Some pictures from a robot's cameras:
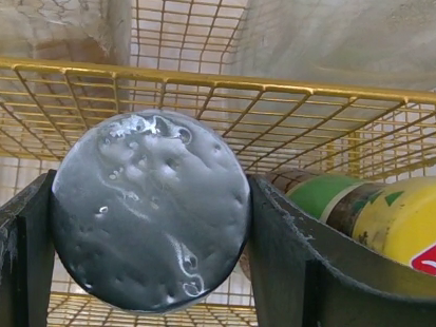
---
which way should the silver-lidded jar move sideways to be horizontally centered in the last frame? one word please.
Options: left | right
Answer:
right
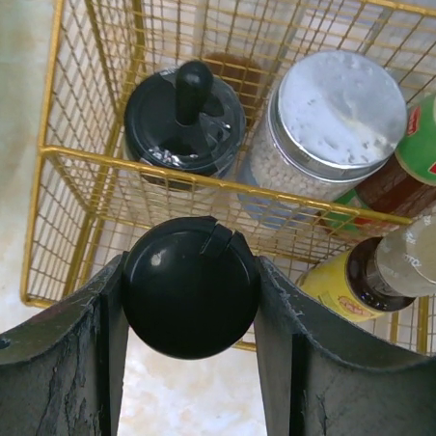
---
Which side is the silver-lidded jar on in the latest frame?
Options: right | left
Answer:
right
